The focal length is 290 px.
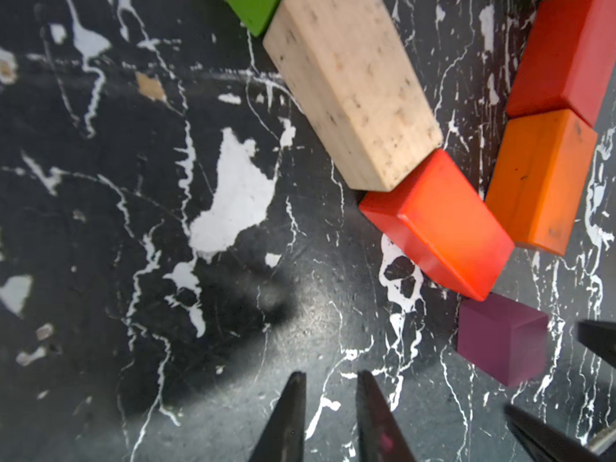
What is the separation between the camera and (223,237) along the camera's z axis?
10.6cm

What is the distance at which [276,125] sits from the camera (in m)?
0.11

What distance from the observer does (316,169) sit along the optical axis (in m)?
0.11

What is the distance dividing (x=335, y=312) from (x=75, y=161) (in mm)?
101

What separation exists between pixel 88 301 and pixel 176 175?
0.04 meters

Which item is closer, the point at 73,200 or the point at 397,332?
the point at 73,200

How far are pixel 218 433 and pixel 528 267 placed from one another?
18.3 centimetres

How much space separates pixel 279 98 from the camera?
10.5 centimetres

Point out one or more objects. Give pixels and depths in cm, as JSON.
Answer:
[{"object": "red block", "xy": [571, 45], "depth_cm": 11.8}, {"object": "orange block", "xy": [538, 180], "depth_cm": 12.0}, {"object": "red-orange block", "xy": [445, 225], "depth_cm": 10.3}, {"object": "plain-wood bar", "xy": [354, 82], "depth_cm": 8.4}]

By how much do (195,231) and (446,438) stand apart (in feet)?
0.56

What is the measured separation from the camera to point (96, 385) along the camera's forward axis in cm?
10.0

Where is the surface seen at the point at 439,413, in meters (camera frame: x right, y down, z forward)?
(0.073, 0.095, 0.157)

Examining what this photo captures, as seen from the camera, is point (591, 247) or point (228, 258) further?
point (591, 247)

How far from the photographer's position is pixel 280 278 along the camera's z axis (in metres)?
0.12

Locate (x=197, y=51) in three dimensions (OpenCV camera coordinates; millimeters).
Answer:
(-35, -54, 95)

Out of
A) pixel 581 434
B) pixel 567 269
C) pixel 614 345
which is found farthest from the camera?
pixel 581 434

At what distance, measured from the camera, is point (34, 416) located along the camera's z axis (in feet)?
0.31

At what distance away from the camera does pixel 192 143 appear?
0.10m
